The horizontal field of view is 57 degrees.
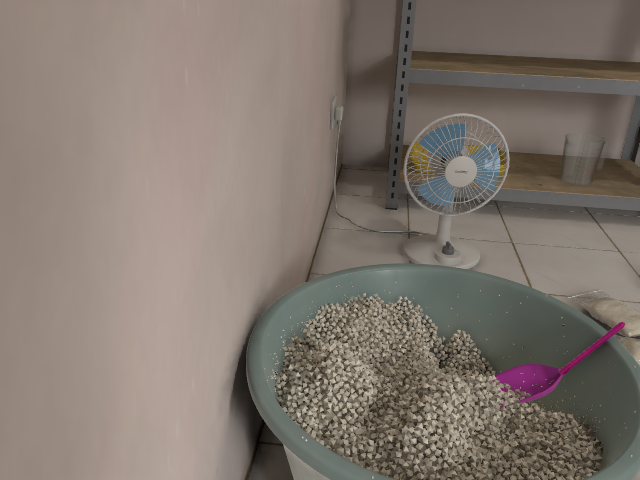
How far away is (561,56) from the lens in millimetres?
2108

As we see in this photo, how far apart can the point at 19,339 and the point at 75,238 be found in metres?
0.067

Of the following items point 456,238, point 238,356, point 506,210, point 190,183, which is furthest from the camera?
point 506,210

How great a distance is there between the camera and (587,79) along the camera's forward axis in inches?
66.98

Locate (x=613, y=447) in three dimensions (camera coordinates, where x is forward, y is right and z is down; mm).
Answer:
(710, 352, 249)

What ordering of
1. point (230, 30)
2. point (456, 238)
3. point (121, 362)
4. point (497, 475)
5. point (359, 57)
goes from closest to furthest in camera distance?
point (121, 362)
point (230, 30)
point (497, 475)
point (456, 238)
point (359, 57)

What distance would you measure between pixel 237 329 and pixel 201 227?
8.90 inches

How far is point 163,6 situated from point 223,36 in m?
0.160

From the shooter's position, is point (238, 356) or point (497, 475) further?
point (238, 356)

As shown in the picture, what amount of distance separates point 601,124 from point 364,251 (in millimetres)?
1160

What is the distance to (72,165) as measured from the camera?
321mm

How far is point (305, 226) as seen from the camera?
1.358m

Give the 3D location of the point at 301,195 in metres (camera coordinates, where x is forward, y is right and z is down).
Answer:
(1.247, -0.039, -0.094)

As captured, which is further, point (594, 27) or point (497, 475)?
point (594, 27)

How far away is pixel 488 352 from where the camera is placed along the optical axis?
0.985 meters

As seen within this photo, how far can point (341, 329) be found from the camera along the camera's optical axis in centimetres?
91.0

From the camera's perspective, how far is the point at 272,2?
2.622 feet

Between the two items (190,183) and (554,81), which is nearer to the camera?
(190,183)

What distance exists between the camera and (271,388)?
77.3 cm

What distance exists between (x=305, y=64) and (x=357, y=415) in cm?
69.0

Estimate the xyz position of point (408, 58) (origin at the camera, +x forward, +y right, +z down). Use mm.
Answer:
(1735, 259, -532)

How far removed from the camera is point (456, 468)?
66.9 centimetres

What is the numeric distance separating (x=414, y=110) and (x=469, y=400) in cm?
167.5
